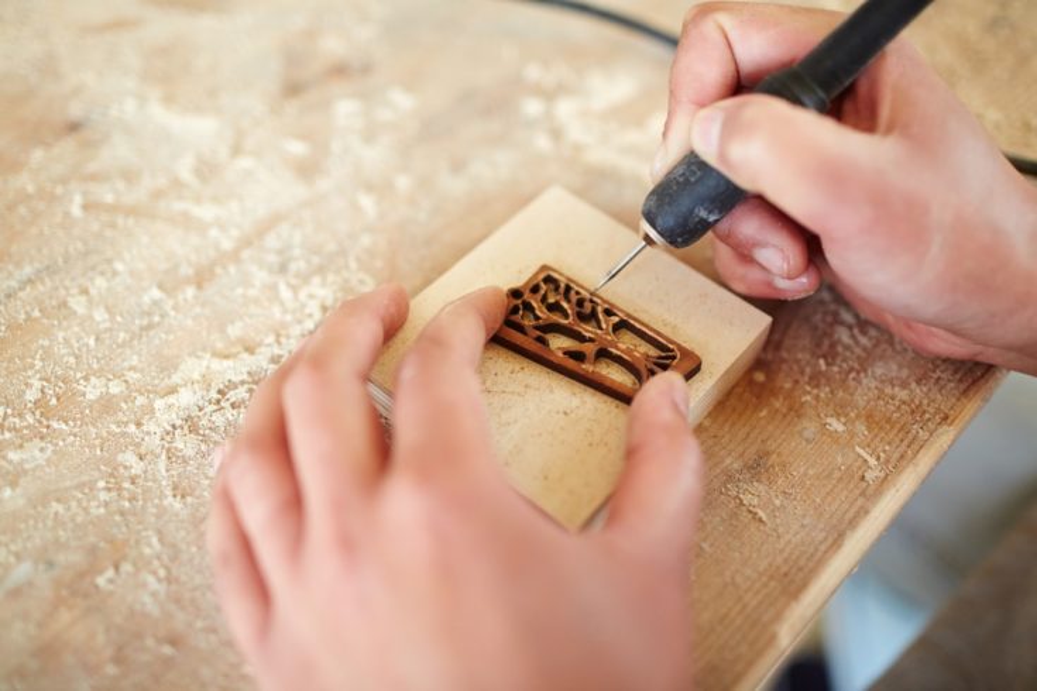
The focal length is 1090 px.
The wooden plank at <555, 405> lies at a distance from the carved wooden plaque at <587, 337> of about 24 mm.
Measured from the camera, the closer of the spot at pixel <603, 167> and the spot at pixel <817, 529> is the spot at pixel <817, 529>.
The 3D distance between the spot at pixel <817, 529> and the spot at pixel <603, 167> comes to 149 mm.
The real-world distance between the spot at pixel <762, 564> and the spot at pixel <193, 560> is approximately 148 mm.
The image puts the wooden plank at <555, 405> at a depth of 294 mm.
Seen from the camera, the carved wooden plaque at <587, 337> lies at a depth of 306 mm.
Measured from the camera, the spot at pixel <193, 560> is 285 mm away.
